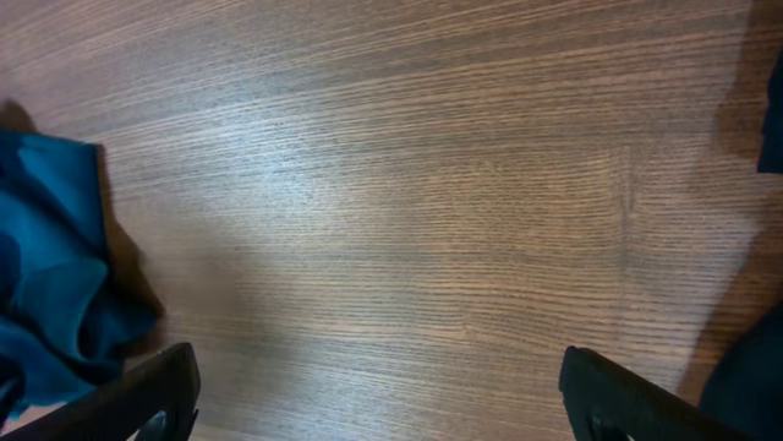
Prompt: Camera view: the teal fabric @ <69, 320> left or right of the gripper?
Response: left

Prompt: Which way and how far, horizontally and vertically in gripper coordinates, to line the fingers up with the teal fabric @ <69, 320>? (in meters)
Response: 0.223 m left; 0.107 m down

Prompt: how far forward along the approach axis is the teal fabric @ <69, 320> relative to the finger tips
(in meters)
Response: 0.147 m

